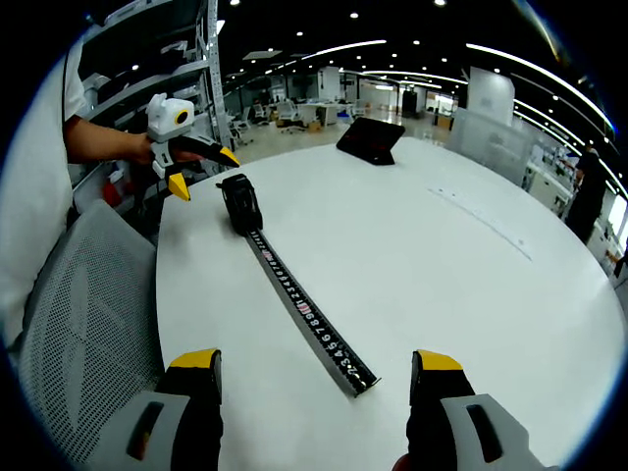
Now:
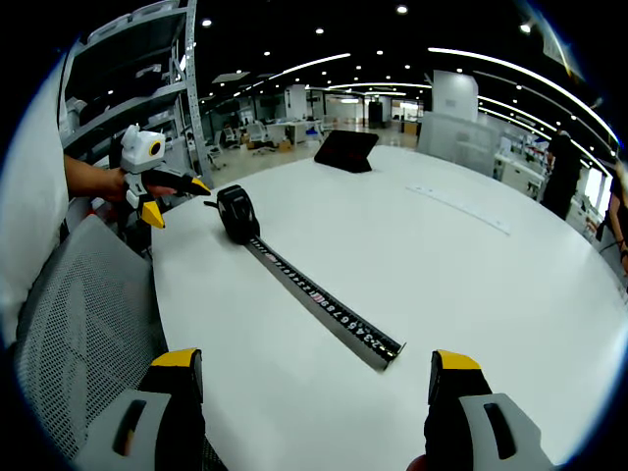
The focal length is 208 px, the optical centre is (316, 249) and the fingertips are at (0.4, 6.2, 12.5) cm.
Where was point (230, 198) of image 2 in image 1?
[233, 189]
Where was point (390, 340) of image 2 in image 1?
[366, 369]
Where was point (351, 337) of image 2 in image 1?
[328, 359]
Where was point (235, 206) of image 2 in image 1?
[237, 198]
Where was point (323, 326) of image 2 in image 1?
[305, 340]
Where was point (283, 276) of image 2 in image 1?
[274, 278]
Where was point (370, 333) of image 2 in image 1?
[348, 357]
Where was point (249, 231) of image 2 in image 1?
[251, 222]
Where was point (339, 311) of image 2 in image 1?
[322, 327]
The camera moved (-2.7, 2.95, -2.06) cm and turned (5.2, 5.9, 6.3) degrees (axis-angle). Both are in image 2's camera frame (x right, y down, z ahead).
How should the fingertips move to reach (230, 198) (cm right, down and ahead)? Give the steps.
Match in image 1: (233, 189)
Lens distortion: small
Without the rotation = (233, 189) rotated by (-5.2, -5.9, -6.3) degrees = (204, 217)
Disparity in x = 204 − 230 = -26 px
Pixels from centre = 204 − 316 = -112 px
Depth = (focal length × move right − pixels from centre × move ahead) ÷ disparity = (208 × (-2.7) − (-112) × (-2.06)) ÷ (-26) = (-561.6 − 230.72) ÷ (-26) = -792.32 ÷ (-26) = 30.5 cm
Right of the camera ≈ -13.9 cm
Down from the camera ≈ -8.1 cm
From the fingertips = (right, down, depth) − fingertips = (-13.9, -8.1, 30.5) − (0.4, 6.2, 12.5) = (-14.3, -14.3, 18.0) cm
Between the fingers? no
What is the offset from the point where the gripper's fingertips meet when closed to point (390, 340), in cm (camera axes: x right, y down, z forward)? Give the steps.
Match in image 1: (366, 369)
Lens distortion: too large to triangulate
Estimated depth ≈ 17.0 cm
Right of the camera ≈ 6.7 cm
Down from the camera ≈ 8.4 cm
From the fingertips = (right, down, depth) − fingertips = (6.7, 8.4, 17.0) − (0.4, 6.2, 12.5) = (6.3, 2.2, 4.5) cm
Between the fingers? no
